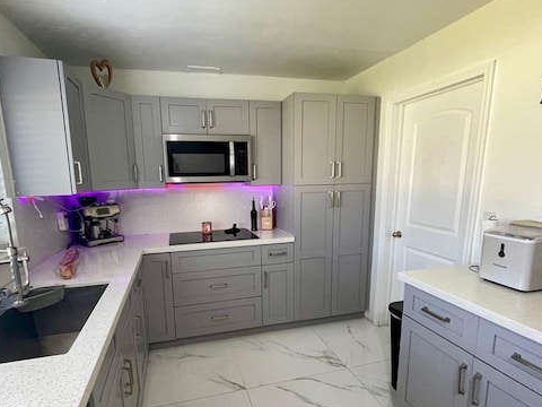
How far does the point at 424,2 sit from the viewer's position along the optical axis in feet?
5.97

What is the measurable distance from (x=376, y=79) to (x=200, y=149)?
168cm

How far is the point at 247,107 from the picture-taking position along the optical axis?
2.72 metres

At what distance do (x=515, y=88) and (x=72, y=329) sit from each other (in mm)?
2602

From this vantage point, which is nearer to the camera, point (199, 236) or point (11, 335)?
point (11, 335)

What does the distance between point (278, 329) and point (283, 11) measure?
8.10ft

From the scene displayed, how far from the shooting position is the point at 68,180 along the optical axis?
1.74 meters

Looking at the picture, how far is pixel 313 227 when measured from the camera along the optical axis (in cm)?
271

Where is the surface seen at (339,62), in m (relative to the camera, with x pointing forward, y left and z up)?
(2.71, -0.57, 1.18)

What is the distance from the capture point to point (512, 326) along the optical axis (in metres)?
1.14

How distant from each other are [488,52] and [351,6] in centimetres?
83

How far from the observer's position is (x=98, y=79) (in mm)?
2305

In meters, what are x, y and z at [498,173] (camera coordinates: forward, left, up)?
(1.82, -1.29, 0.16)

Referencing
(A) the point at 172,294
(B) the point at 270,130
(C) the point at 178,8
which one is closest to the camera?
(C) the point at 178,8

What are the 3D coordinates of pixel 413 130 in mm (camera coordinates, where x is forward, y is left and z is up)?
(2473, -1101, 552)

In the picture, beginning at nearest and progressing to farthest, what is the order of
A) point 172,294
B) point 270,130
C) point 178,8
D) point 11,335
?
1. point 11,335
2. point 178,8
3. point 172,294
4. point 270,130

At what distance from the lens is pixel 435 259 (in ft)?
7.58

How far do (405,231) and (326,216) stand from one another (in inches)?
26.0

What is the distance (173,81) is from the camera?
9.10 ft

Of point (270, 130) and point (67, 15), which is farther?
point (270, 130)

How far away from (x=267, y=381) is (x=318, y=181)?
166cm

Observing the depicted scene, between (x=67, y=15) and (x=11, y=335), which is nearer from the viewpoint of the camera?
(x=11, y=335)

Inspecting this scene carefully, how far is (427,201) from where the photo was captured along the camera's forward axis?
7.74ft
